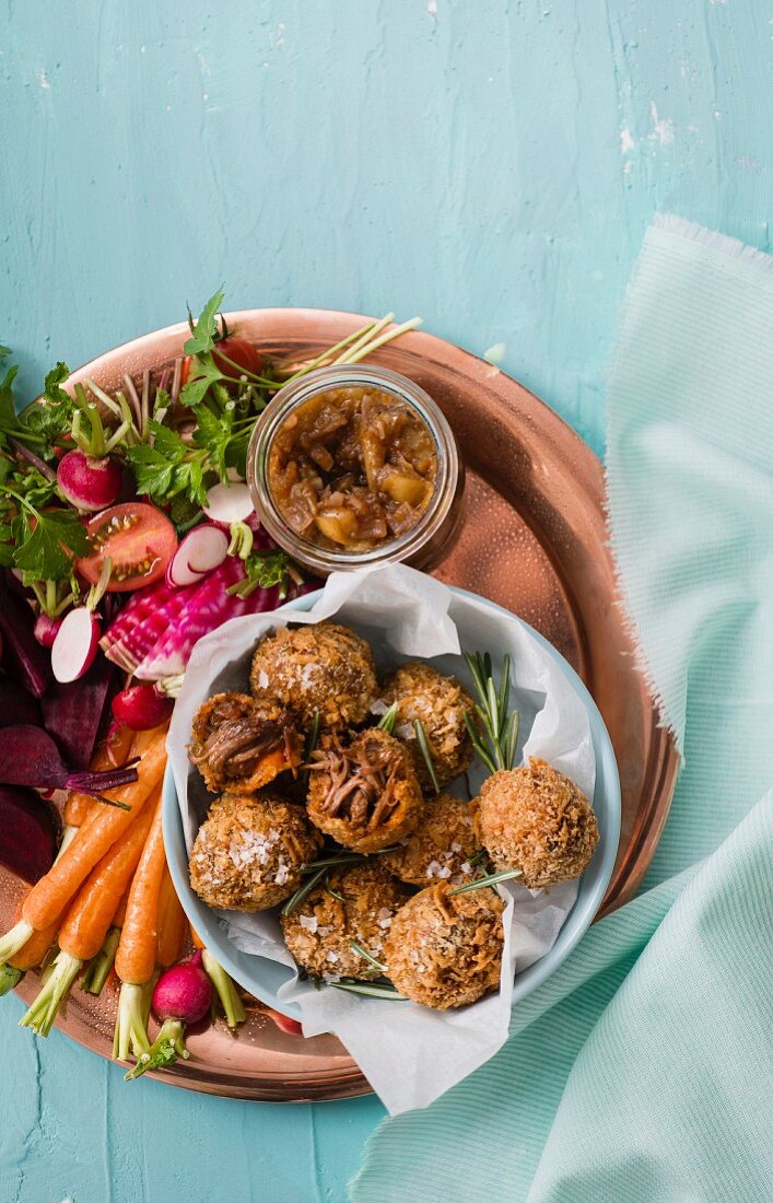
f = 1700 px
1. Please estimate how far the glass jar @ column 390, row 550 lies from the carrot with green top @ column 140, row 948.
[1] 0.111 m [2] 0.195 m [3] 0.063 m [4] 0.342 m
2
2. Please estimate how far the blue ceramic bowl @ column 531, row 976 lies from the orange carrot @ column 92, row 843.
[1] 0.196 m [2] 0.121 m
1
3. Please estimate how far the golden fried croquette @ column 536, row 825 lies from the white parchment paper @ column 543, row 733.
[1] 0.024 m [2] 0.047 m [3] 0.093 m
2
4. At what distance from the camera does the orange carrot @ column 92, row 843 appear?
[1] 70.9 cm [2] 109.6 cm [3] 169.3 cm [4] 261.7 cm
1
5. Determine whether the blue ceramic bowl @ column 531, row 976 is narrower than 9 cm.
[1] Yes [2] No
2
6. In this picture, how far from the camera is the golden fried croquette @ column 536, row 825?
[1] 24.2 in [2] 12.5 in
1
